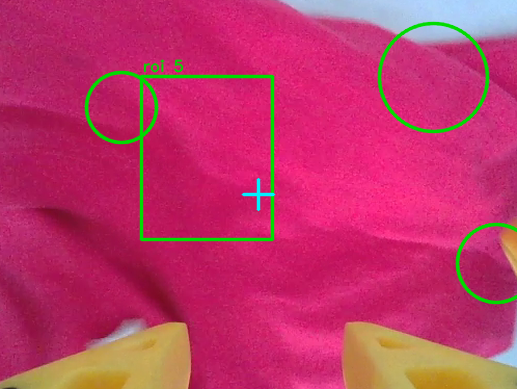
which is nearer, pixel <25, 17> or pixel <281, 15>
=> pixel <25, 17>
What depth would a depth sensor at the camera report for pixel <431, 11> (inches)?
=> 8.2 inches
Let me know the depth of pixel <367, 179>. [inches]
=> 8.0 inches
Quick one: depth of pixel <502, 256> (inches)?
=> 10.7 inches
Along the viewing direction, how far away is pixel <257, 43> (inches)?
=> 6.5 inches
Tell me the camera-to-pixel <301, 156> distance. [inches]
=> 7.5 inches
